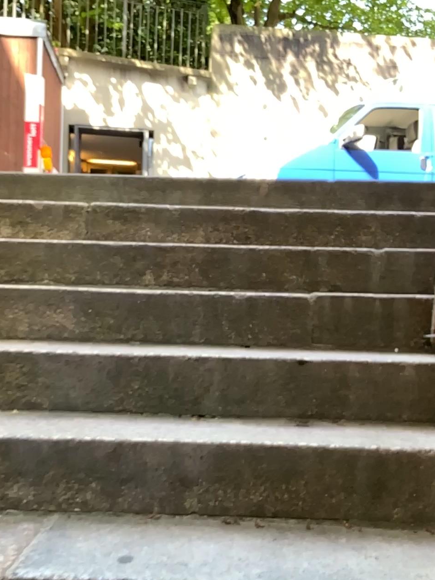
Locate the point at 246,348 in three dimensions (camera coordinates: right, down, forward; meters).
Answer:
(0.09, 0.18, 2.24)

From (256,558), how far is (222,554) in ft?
0.22

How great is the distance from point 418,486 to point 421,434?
18 centimetres

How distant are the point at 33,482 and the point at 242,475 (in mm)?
470

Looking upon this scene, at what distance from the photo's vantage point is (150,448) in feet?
5.39

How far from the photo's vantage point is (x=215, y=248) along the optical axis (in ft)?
8.72

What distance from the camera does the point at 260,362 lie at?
6.53 feet

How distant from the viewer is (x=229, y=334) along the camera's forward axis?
2.27m

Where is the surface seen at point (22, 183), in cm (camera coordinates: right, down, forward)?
(-77, -42, 295)

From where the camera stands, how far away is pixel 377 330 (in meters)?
2.26

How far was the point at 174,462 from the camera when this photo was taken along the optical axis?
64.5 inches

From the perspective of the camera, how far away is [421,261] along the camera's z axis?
2.57m

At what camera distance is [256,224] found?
2.89 metres

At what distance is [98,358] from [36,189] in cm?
117

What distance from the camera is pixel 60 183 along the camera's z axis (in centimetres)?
298

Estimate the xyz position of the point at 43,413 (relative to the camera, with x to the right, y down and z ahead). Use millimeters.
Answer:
(-446, 317, 1894)
